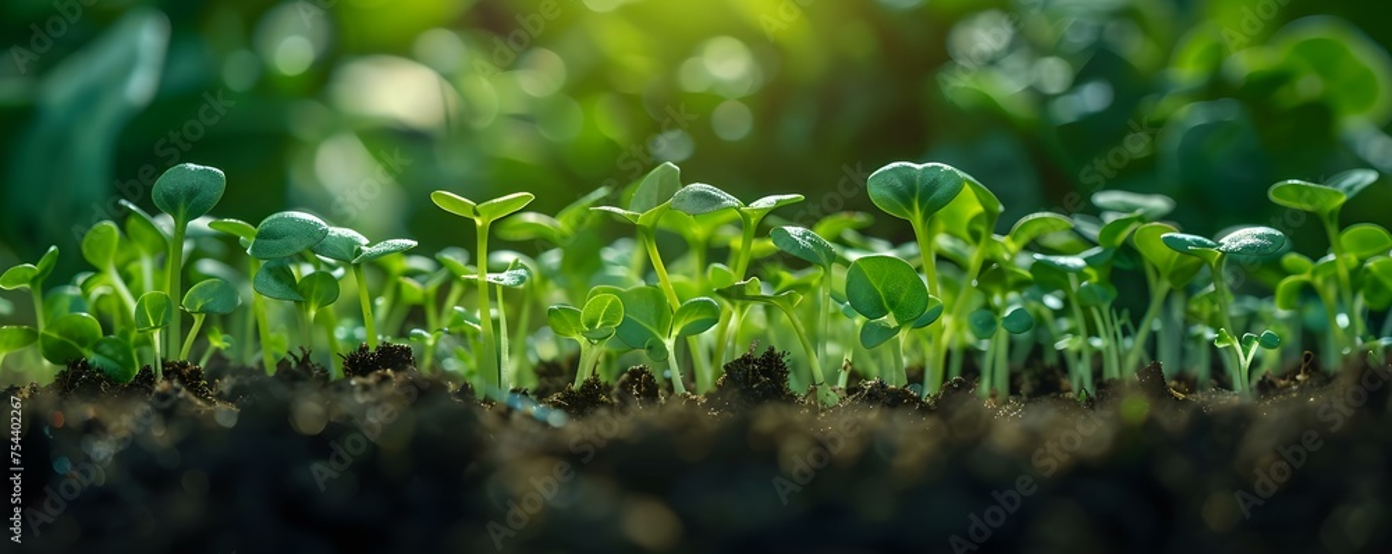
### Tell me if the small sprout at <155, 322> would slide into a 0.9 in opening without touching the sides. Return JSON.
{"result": true}

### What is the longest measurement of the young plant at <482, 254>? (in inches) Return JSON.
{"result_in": 1.8}

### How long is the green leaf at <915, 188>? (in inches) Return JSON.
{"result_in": 1.0}

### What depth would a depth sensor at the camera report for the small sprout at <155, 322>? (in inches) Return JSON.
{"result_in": 15.9}

